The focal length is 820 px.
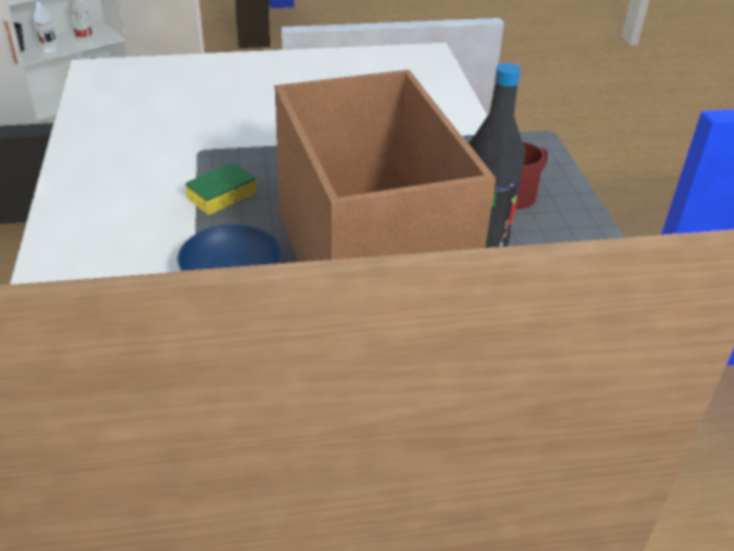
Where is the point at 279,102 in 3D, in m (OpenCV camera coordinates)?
(-0.120, -0.238, 1.114)

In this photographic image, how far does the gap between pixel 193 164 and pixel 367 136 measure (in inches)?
13.14

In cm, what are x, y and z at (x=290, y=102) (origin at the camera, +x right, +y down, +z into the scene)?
(-10.8, -24.5, 114.5)

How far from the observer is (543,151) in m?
1.28

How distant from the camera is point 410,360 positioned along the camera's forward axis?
0.77 metres

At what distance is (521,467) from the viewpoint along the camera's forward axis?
2.984 feet

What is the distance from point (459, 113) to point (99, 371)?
1002 millimetres

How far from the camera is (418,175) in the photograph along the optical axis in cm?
119.4

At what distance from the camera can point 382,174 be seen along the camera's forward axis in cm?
127.3

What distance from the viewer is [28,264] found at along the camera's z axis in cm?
115.8

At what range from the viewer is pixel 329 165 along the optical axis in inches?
48.55

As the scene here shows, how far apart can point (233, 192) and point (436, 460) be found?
0.59 meters

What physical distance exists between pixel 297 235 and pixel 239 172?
21.2 cm

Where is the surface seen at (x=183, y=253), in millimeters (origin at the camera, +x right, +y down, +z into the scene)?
(-259, -32, 1147)

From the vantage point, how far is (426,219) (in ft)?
3.19

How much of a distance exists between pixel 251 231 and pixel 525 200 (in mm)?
433

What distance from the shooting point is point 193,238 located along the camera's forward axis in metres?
1.17

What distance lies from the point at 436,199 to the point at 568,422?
0.952ft

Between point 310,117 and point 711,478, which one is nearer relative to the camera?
point 310,117
